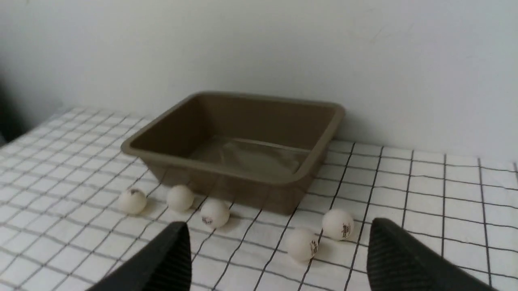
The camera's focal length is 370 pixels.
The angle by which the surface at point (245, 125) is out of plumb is 5°.
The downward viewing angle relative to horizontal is 31°.
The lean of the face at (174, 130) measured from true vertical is 13°.
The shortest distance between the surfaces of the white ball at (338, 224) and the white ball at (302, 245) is 2 cm.
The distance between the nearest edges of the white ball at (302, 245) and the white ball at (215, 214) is 10 cm.
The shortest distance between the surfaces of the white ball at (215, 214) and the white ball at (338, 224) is 13 cm.
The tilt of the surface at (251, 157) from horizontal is 1°.
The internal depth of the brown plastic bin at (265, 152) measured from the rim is 10 cm.
